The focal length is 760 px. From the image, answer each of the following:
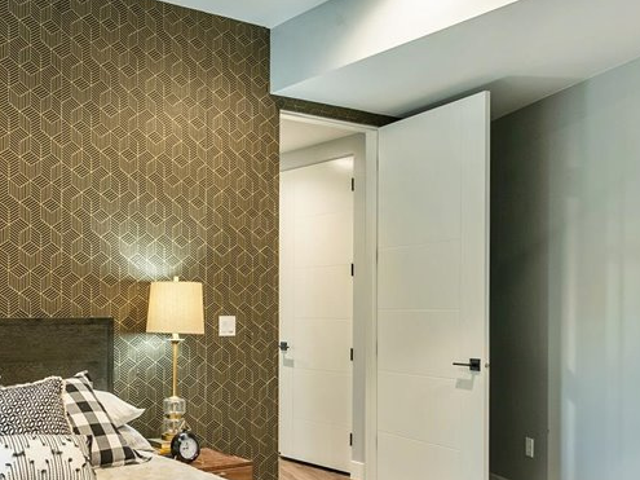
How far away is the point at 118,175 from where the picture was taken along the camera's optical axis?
3867 millimetres

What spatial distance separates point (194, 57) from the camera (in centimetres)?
420

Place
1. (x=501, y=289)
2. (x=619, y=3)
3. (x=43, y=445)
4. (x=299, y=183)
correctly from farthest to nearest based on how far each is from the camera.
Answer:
(x=299, y=183), (x=501, y=289), (x=619, y=3), (x=43, y=445)

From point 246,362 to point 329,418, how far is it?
5.13 feet

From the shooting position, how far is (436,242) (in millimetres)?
4654

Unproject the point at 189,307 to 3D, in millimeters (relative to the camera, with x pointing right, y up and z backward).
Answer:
(-647, -334, -3674)

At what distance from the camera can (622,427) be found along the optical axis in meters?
4.20

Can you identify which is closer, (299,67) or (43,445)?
(43,445)

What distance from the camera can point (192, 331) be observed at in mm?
3654

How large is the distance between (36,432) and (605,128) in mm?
3382

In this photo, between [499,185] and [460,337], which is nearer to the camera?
[460,337]

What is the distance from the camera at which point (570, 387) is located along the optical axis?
4546mm

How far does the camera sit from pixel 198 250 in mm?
4167

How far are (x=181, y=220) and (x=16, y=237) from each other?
927 millimetres

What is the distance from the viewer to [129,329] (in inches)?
152

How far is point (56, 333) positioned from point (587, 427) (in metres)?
2.94

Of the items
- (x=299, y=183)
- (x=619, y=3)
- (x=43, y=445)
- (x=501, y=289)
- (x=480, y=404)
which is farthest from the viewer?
(x=299, y=183)

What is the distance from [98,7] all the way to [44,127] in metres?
0.69

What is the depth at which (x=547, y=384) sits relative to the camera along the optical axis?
15.5 ft

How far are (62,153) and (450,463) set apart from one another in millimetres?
2728

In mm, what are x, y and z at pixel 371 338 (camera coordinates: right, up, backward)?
(327, -673, -5195)

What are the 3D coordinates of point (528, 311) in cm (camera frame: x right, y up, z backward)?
(125, -46, -490)

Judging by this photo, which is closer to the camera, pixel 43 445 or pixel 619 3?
pixel 43 445
